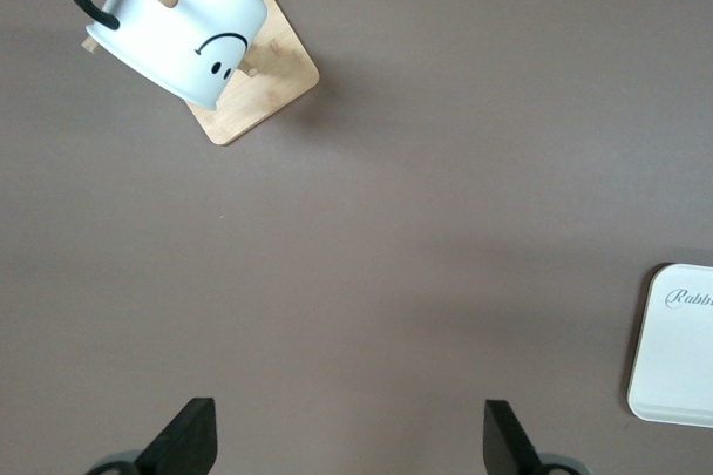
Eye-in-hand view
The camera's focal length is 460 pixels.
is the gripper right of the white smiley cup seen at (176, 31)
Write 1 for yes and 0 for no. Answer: 1
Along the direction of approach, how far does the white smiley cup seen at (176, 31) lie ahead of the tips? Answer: around 14.1cm
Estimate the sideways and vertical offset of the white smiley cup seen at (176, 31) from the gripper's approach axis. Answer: left by 11.9cm, up by 19.2cm
